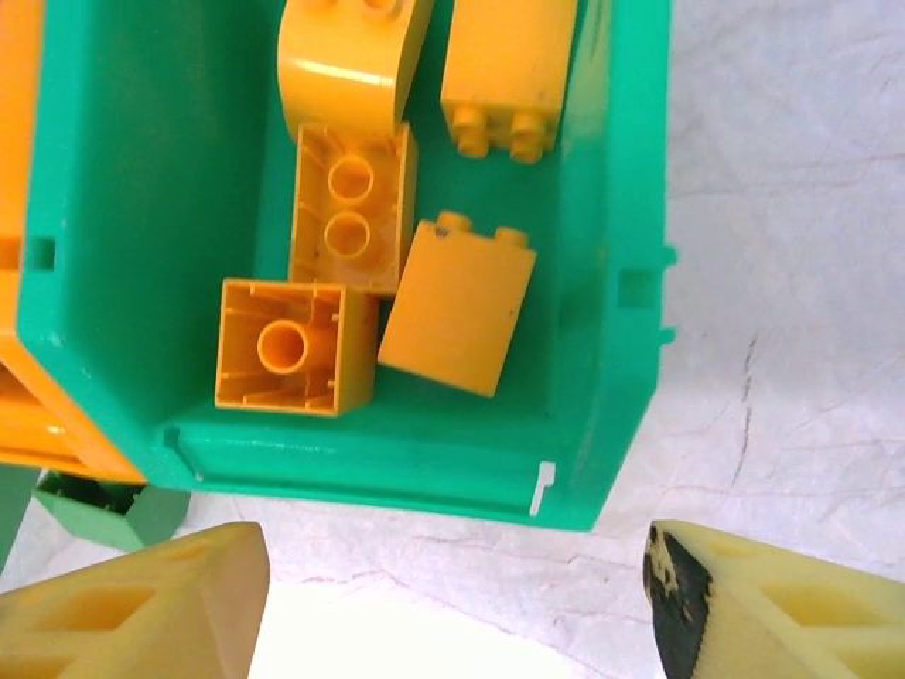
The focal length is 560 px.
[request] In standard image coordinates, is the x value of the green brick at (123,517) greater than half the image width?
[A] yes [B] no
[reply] B
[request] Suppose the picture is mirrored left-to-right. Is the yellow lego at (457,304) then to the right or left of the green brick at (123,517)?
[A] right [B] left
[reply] B
